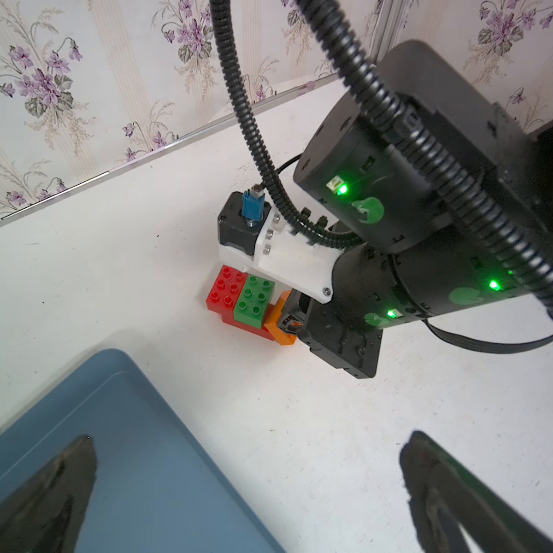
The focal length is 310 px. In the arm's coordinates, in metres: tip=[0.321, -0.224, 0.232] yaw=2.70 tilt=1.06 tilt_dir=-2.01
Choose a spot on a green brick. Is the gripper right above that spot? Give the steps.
Green brick: at (252, 306)
Going straight down, the gripper lands at: (256, 479)
Offset right in the picture ≈ -0.001 m
Offset up in the picture ≈ 0.145 m
Picture right, in the arm's axes = (cos(yaw), sin(yaw)) = (cos(2.70), sin(2.70)) = (-0.904, 0.427)
Picture up, in the arm's axes = (-sin(yaw), cos(yaw)) = (-0.427, -0.904)
Move = offset right × picture right + offset up × picture up = -0.001 × (-0.904, 0.427) + 0.145 × (-0.427, -0.904) = (-0.061, -0.132) m
Goal = tip + move = (0.321, -0.224) + (-0.061, -0.132) = (0.260, -0.356) m
Length of the move = √((-0.061)² + (-0.132)²) = 0.145 m
Lined up (within 0.02 m)? 0.145 ≥ 0.02, so no
